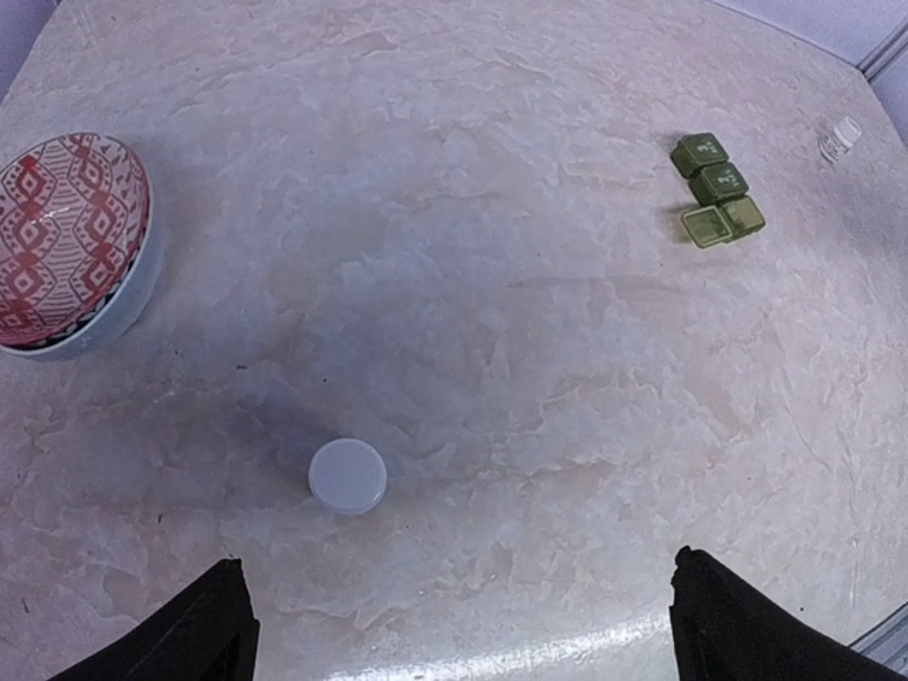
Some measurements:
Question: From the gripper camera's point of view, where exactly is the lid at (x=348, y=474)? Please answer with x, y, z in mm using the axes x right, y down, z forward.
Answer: (-42, 52, 189)

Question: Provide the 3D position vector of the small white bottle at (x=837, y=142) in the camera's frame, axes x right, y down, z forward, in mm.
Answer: (406, -211, 395)

